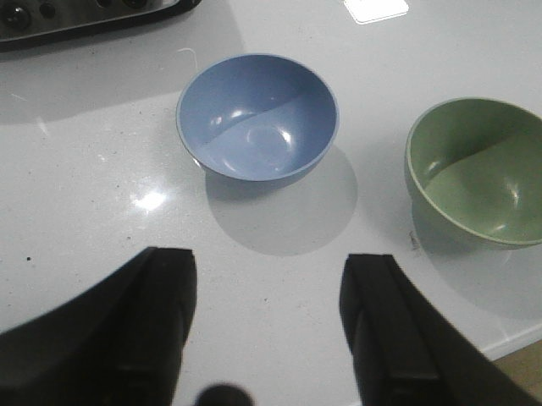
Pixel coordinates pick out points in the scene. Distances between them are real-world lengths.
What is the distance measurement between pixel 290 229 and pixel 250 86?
0.470 feet

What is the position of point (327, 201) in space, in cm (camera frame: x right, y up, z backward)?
(4.9, -1.6, -36.8)

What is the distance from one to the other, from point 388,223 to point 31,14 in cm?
39.8

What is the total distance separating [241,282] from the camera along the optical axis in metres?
0.330

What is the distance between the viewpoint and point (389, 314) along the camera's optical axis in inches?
3.46

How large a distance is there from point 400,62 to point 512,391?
1.423 feet

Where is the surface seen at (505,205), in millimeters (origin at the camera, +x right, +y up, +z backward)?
(196, -18, -353)

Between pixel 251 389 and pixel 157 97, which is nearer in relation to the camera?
pixel 251 389

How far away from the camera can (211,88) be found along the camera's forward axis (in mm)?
380

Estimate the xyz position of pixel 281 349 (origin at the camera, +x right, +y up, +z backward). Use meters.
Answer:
(0.007, -0.121, -0.306)

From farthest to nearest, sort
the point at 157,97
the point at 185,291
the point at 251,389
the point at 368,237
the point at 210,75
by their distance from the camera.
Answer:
the point at 157,97, the point at 210,75, the point at 368,237, the point at 251,389, the point at 185,291

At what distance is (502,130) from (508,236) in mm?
90

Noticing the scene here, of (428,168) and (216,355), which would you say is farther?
(428,168)

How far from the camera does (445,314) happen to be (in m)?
0.320

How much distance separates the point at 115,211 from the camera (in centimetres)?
35.9

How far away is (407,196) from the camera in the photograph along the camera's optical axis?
370 mm

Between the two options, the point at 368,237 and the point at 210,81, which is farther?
the point at 210,81

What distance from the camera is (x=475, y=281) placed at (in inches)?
13.10

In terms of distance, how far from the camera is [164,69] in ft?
1.460

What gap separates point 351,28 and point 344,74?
7.3 cm

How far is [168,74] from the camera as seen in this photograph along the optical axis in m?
0.442

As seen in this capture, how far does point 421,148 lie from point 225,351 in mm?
225

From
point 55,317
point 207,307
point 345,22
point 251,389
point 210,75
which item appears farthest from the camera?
point 345,22
